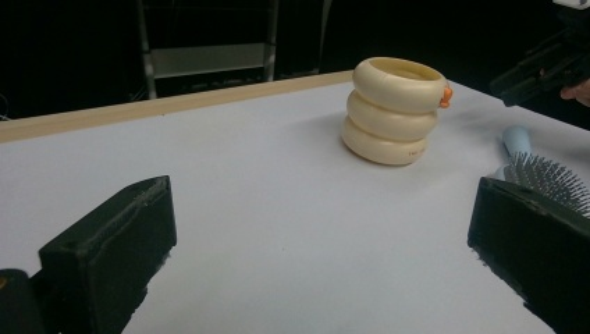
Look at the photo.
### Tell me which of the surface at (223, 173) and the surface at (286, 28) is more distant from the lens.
surface at (286, 28)

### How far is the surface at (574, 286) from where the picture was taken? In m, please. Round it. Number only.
0.06

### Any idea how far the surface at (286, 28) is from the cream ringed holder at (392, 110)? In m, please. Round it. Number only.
2.17

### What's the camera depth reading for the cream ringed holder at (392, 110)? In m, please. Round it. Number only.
0.31

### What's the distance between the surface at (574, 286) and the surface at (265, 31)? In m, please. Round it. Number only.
1.99

